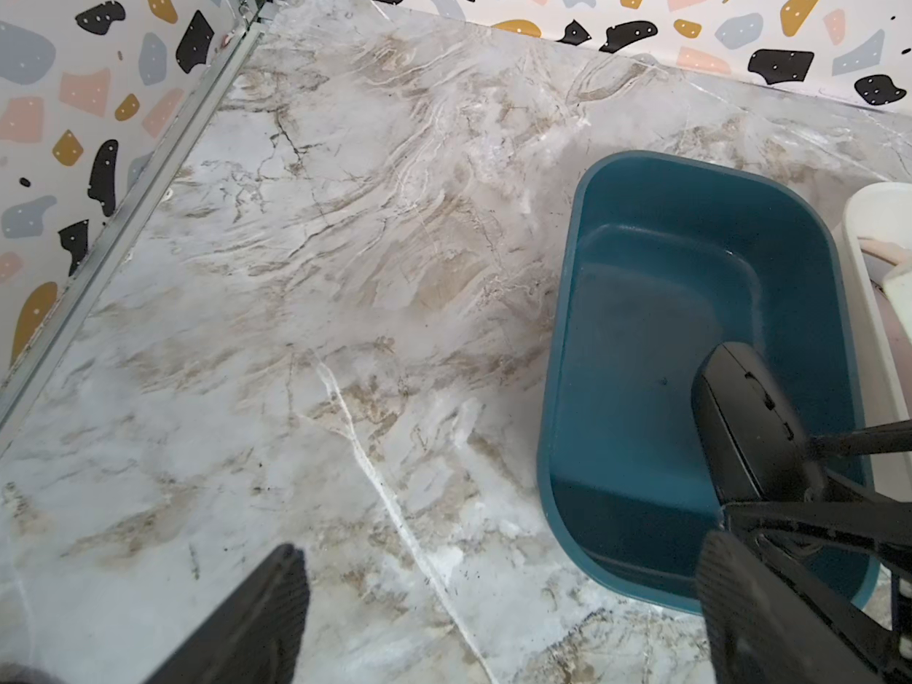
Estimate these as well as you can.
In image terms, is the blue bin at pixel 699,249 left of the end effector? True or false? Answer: False.
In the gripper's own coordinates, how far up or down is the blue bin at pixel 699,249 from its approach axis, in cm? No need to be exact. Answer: Down by 5 centimeters.
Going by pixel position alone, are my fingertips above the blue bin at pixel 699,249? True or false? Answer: False.
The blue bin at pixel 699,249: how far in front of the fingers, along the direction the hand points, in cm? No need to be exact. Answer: 27 centimeters.
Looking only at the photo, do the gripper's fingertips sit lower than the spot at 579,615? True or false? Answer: False.
